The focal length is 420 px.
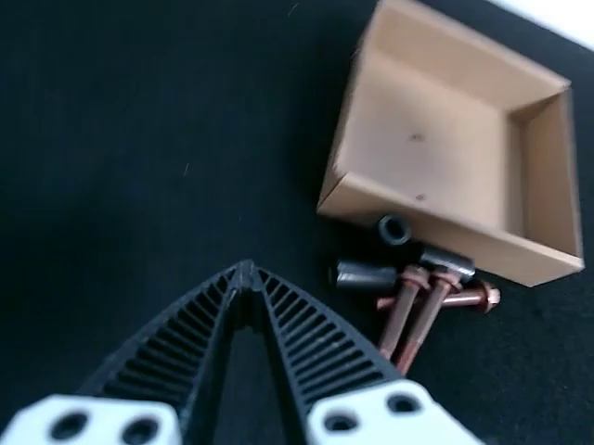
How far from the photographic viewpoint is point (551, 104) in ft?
1.03

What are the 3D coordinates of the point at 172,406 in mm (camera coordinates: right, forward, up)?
(-24, 80, -35)

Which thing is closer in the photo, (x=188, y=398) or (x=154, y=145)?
(x=188, y=398)

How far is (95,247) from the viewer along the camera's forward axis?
21.2 centimetres

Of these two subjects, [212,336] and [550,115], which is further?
[550,115]

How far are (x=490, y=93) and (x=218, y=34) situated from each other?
21.2cm

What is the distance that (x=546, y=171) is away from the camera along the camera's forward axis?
11.32 inches

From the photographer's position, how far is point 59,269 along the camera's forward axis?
0.667ft

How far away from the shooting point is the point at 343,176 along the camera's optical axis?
0.698ft

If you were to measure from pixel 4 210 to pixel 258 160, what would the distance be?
137 millimetres

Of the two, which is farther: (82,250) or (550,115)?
(550,115)

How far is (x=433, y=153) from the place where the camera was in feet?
0.94

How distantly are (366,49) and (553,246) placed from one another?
168 mm

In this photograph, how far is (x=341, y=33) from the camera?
1.125ft

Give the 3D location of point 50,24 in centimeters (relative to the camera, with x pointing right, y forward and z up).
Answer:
(-17.3, 29.3, 13.7)

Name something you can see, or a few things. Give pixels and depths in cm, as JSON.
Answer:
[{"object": "loose dark sleeves", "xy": [364, 274], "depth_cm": 22.1}, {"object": "loose copper bolts", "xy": [401, 311], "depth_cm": 21.5}]

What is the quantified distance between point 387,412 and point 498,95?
31.2 centimetres

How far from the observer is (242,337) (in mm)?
201
